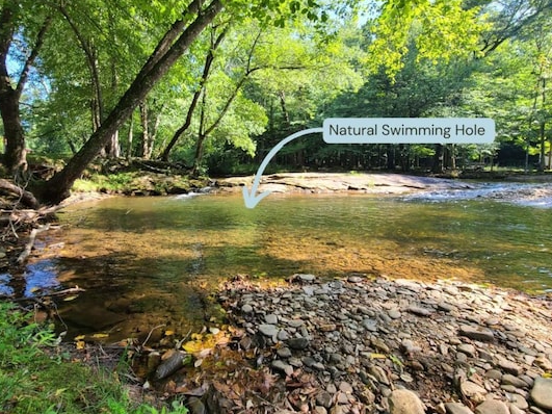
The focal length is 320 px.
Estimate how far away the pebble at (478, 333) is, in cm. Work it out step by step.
Edges: (458, 330), (494, 337)
Real size ≈ 35.3 cm
Apparent size = √((494 - 458)² + (337 - 330)²) = 37 px
Distance from the camera = focal length × real size / apparent size = 320 × 35.3 / 37 = 305.3 cm
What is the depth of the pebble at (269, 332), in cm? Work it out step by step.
Edges: (258, 325), (278, 335)
Real size ≈ 21.5 cm
Apparent size = √((278 - 258)² + (335 - 325)²) = 22 px
Distance from the camera = focal length × real size / apparent size = 320 × 21.5 / 22 = 312.7 cm
